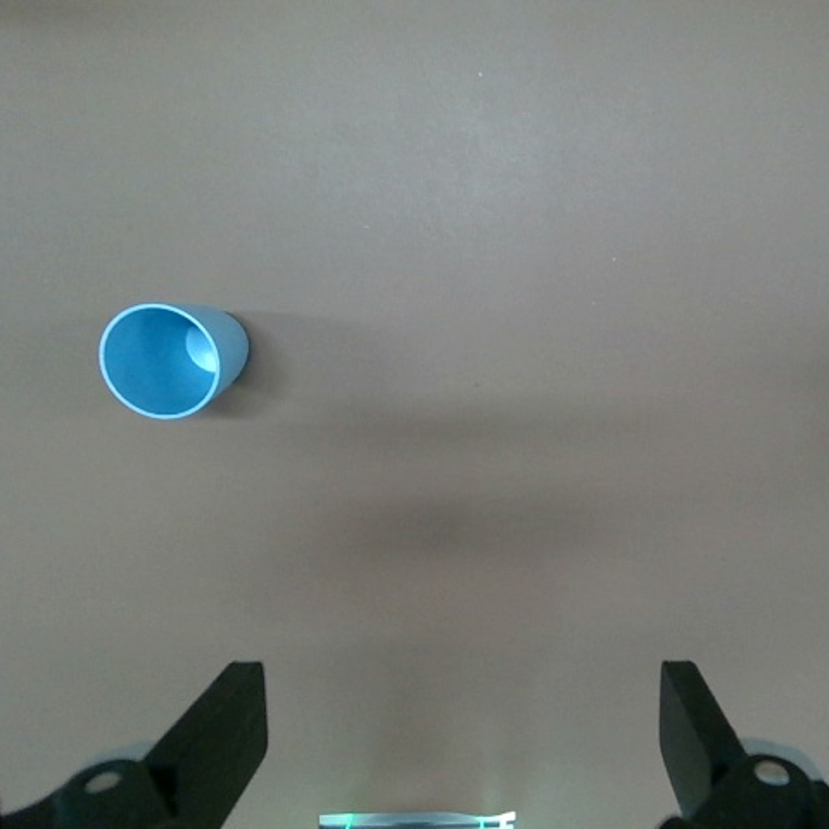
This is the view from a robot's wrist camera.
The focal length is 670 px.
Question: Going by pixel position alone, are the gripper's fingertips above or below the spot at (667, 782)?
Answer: The gripper's fingertips appear above the spot at (667, 782) in the 2D image.

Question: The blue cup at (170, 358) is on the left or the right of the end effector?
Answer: From the hand's current position, the blue cup at (170, 358) is to the left.

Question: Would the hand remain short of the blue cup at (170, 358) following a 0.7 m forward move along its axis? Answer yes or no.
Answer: No

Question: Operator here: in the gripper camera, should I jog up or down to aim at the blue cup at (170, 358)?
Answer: In the gripper's camera frame, the direction toward the blue cup at (170, 358) is up.

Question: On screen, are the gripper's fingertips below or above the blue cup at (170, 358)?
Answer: In the photo, the gripper's fingertips are below the blue cup at (170, 358).

